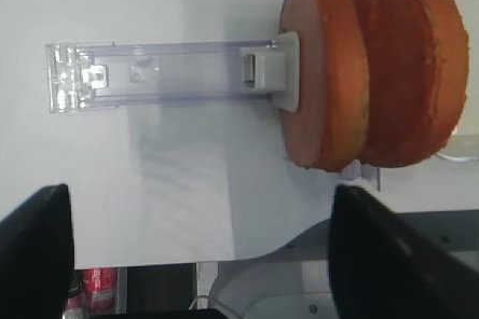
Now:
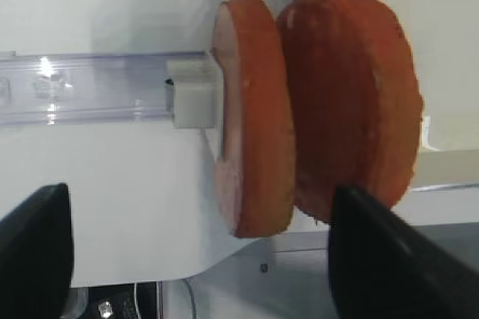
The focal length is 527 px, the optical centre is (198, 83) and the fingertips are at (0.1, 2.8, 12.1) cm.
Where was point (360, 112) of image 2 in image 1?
[416, 47]
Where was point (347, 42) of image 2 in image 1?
out of view
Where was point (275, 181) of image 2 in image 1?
[353, 96]
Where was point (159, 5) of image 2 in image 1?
[233, 2]
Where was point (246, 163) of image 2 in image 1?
[328, 82]
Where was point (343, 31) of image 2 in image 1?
out of view
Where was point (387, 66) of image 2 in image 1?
[436, 5]
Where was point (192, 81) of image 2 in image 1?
[268, 51]
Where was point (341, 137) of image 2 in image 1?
[401, 76]
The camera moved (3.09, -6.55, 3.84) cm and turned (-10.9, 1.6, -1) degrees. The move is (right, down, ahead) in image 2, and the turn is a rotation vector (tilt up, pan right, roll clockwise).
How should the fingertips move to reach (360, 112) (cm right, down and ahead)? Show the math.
Same point in image 1: (416, 47)
Lens distortion: small
Corrected for the turn = (416, 47) rotated by (10.9, -1.6, 1) degrees = (407, -51)
Shift in y = -51 - 112 = -163 px
Pixels from centre = -51 - 83 = -134 px
Depth = (focal length * move down - pixels from centre * move ahead) / shift = (527 * (-6.55) - (-134) * 3.84) / (-163) = (-3451.85 - (-514.56)) / (-163) = -2937.29 / (-163) = 18.0 cm
Right of the camera = (x - centre x) * depth / focal length = (360 - 198) * 18.0 / 527 = 5.5 cm
Down from the camera = (y - centre y) * depth / focal length = (112 - 83) * 18.0 / 527 = 1.0 cm
Offset = (right, down, depth) - fingertips = (5.5, 1.0, 18.0) - (0.1, 2.8, 12.1) = (5.4, -1.8, 5.9) cm
Between the fingers? no
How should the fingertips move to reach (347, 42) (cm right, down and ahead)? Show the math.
Same point in image 1: out of view, so can't triangulate
Depth ~ 18.3 cm
Right of the camera = (x - centre x) * depth / focal length = (347 - 198) * 18.3 / 527 = 5.2 cm
Down from the camera = (y - centre y) * depth / focal length = (42 - 83) * 18.3 / 527 = -1.4 cm
Offset = (right, down, depth) - fingertips = (5.2, -1.4, 18.3) - (0.1, 2.8, 12.1) = (5.1, -4.2, 6.2) cm
Between the fingers? no
